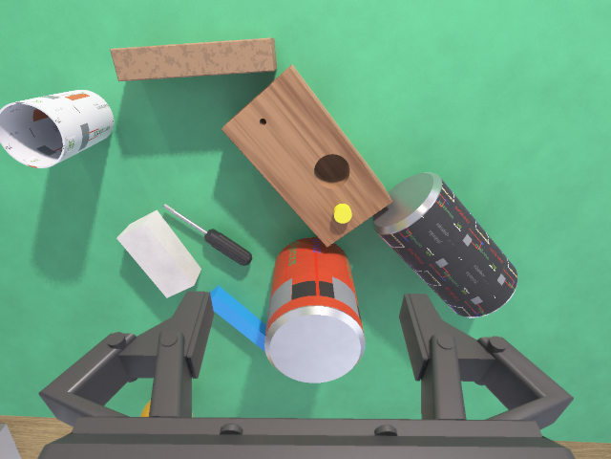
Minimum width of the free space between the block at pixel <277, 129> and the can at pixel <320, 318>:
9 millimetres
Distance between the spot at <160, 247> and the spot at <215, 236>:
47 millimetres
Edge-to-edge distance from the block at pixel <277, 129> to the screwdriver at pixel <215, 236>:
69 millimetres
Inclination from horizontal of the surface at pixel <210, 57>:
0°
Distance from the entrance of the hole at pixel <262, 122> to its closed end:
9 millimetres
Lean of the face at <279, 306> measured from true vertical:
0°
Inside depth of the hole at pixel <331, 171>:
24 millimetres
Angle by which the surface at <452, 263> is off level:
3°
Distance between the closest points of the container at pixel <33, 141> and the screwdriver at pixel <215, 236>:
69 millimetres
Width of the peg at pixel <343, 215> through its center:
14 millimetres
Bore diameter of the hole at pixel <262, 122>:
5 millimetres
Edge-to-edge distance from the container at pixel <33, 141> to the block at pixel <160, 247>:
71 millimetres
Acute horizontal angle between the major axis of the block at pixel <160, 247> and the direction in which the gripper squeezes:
62°
